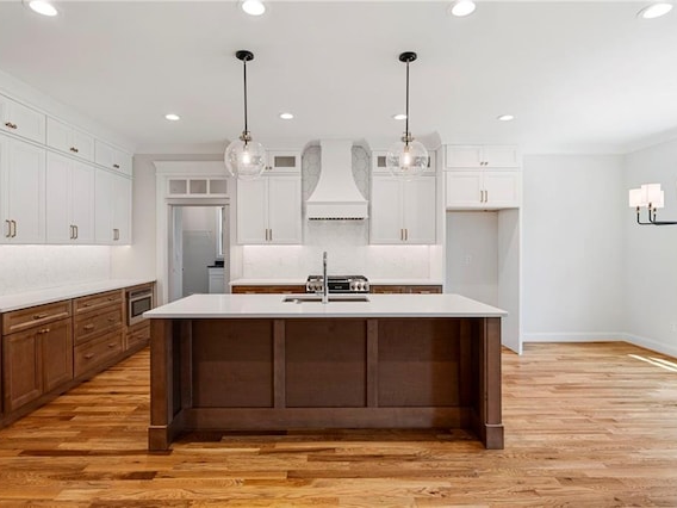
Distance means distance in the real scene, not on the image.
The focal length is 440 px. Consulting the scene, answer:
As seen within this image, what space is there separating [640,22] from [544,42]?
21.0 inches

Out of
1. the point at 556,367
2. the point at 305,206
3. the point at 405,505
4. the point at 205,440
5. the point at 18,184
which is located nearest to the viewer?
the point at 405,505

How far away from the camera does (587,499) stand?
2.34 m

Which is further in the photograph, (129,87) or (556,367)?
(556,367)

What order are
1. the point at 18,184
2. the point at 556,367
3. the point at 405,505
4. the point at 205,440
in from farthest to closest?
the point at 556,367 > the point at 18,184 > the point at 205,440 > the point at 405,505

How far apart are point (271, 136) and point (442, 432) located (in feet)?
12.8

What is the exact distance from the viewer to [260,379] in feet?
10.2

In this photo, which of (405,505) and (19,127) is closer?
(405,505)

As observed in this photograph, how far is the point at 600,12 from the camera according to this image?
2640 millimetres

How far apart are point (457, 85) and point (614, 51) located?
3.69 feet

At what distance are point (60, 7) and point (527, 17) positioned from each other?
2.78 meters

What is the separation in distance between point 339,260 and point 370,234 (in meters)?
0.57

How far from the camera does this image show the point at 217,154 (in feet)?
19.4

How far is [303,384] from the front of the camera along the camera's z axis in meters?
3.14

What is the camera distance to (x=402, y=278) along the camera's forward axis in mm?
6039

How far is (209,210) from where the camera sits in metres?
8.09

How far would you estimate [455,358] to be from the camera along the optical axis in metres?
3.19

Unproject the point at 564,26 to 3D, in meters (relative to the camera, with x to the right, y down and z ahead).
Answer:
(1.42, -1.43, 2.80)

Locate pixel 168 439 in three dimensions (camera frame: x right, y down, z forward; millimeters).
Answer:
(-1121, 1221, 2847)

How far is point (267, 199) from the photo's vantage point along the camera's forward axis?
18.7 feet

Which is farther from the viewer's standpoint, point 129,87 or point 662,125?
point 662,125

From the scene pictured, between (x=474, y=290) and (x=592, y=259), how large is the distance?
5.40 ft

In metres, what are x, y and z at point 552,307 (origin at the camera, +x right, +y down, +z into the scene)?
(2.95, 0.73, 6.11)
